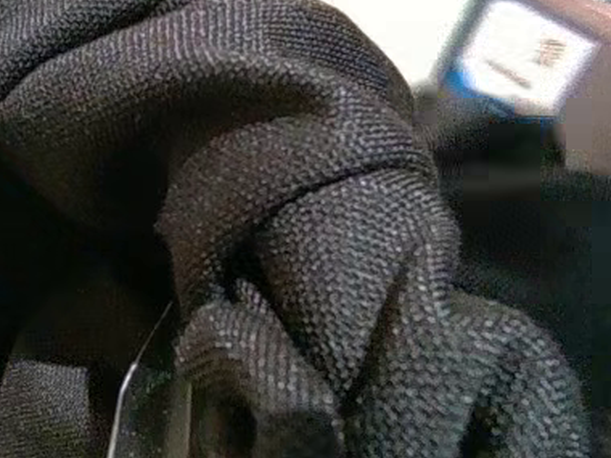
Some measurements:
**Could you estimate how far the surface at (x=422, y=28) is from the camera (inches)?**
14.9 in

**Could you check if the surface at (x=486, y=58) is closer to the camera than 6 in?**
no

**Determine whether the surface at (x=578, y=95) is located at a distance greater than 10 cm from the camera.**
yes

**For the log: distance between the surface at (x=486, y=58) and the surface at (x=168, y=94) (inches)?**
12.9 in

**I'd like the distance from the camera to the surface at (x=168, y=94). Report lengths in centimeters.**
7.9 cm

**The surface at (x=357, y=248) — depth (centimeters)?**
7.3 cm

